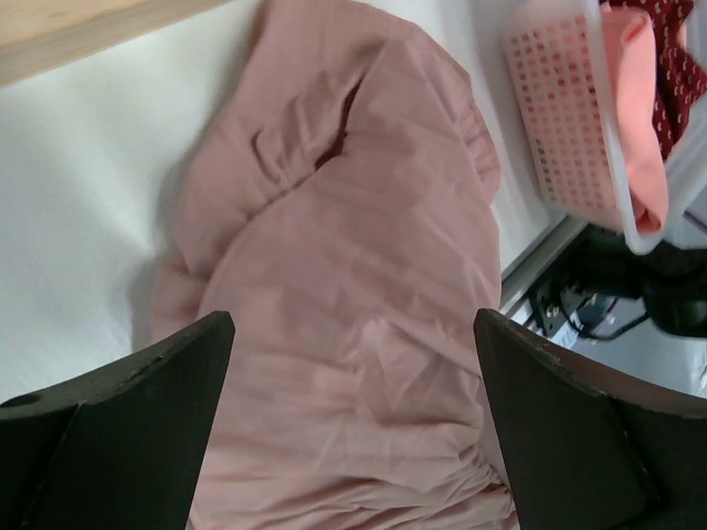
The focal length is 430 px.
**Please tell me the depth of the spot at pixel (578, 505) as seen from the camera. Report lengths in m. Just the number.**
0.080

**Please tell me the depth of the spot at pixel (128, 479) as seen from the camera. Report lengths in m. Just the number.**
0.082

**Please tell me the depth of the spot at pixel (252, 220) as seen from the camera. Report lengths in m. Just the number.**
0.266

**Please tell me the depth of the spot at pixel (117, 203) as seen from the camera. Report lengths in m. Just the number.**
0.234

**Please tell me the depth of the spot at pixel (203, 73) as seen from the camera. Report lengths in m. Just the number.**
0.252

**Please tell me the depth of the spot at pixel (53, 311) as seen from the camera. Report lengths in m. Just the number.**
0.223

